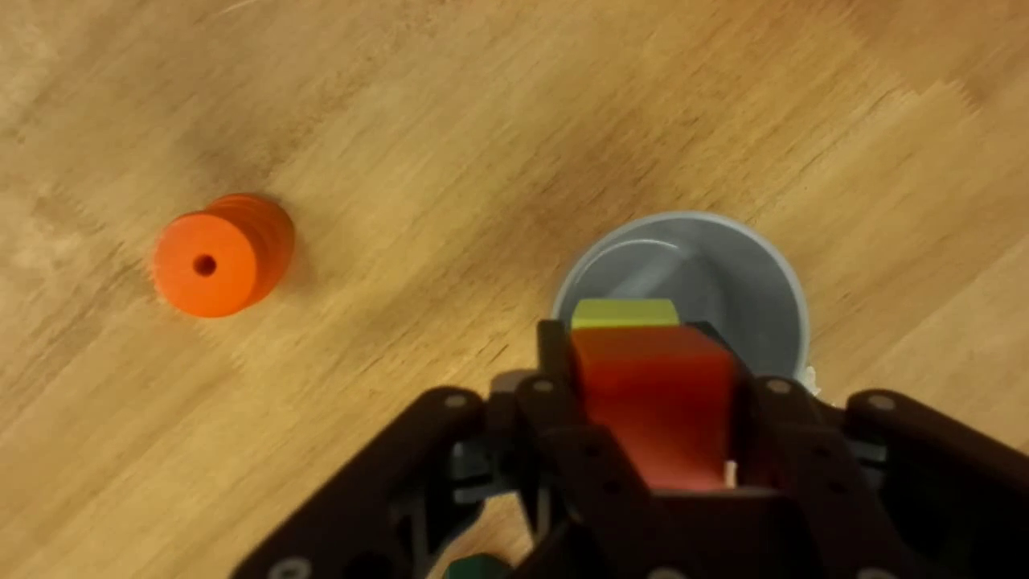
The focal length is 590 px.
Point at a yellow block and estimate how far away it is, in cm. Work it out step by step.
Pixel: (626, 312)
Edges: (573, 314), (676, 311)
Apparent size = sqrt((676 - 573)^2 + (314 - 311)^2) = 103 px
Physical size ≈ 2.9 cm
Distance from the camera = focal length * physical size / apparent size = 590 * 2.9 / 103 = 16.6 cm
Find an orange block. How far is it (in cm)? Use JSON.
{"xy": [655, 394], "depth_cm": 12.9}
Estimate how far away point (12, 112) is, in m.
0.23
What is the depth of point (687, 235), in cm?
22.1
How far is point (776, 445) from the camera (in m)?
0.10
